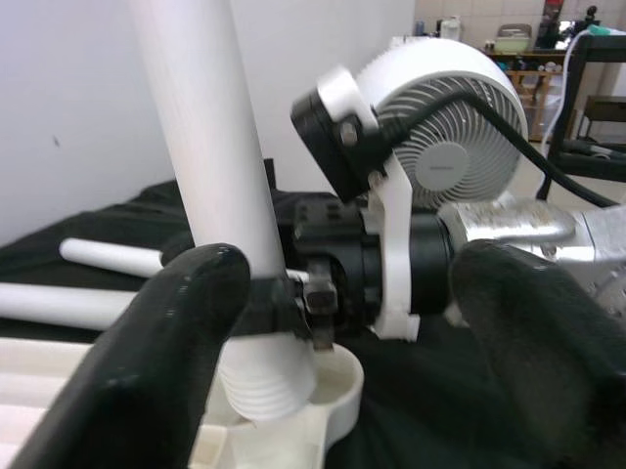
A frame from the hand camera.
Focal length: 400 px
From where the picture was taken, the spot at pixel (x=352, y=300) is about 19 centimetres away.
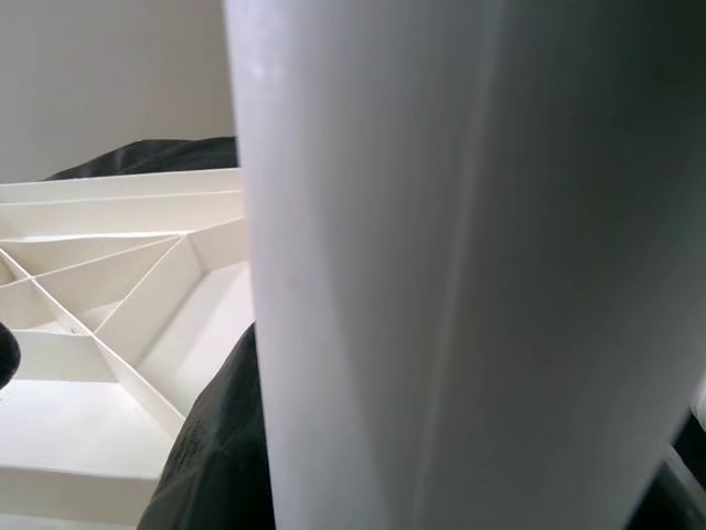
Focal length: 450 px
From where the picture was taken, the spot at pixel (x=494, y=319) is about 5 centimetres away.
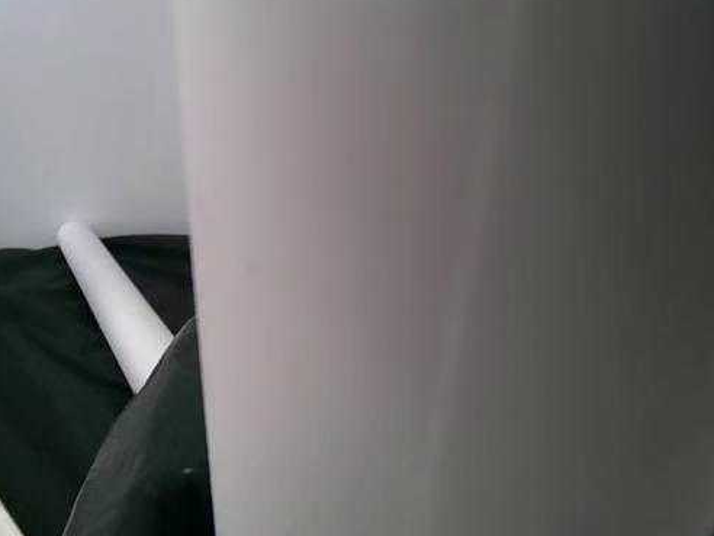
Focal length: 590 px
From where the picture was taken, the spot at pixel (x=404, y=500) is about 6 centimetres away.
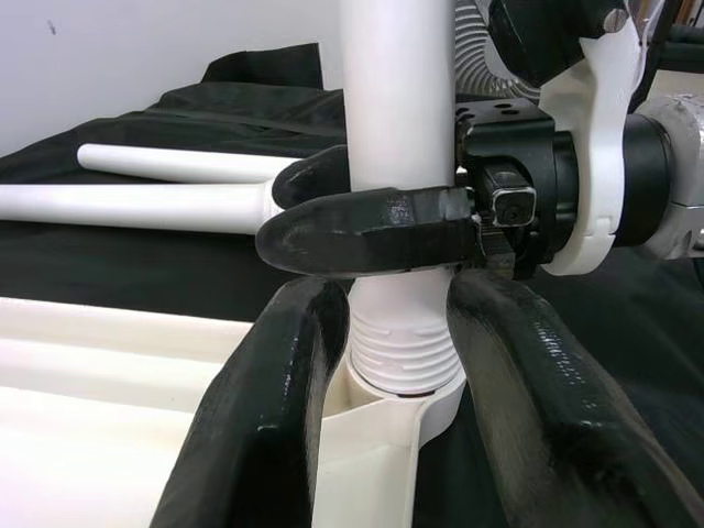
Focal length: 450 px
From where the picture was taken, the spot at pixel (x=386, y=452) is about 21 centimetres away.
